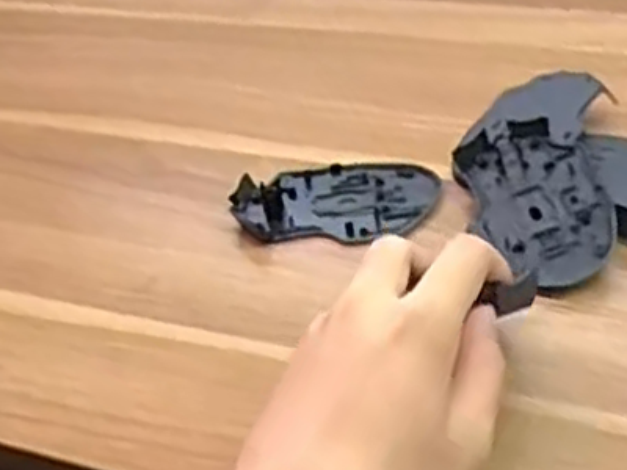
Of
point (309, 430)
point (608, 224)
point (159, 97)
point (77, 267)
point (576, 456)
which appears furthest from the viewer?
point (159, 97)

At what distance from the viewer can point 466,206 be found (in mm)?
569

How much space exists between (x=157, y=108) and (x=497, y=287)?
1.166 ft

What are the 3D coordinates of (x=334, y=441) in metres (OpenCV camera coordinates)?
(0.007, 0.067, 0.333)

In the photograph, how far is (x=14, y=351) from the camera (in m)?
0.508

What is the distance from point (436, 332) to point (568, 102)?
29.4 centimetres

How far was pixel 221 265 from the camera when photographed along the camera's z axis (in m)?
0.559

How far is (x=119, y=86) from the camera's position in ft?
2.324

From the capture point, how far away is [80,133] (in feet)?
2.154

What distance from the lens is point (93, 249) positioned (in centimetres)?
58.2

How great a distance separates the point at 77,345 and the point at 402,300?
0.657 feet

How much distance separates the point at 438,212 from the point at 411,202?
18mm

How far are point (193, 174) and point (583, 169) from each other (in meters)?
0.226

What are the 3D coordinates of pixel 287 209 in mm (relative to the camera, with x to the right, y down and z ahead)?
(-15, -15, 584)

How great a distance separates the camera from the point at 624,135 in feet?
1.961

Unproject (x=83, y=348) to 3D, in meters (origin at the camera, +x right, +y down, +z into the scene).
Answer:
(-0.110, 0.055, 0.494)

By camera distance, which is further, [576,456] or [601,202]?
[601,202]

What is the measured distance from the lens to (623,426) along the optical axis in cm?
43.6

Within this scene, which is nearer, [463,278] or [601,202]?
[463,278]

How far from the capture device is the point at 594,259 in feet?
1.662

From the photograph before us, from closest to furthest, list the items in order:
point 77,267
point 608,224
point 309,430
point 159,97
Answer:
point 309,430
point 608,224
point 77,267
point 159,97

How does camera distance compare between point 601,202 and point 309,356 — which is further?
point 601,202
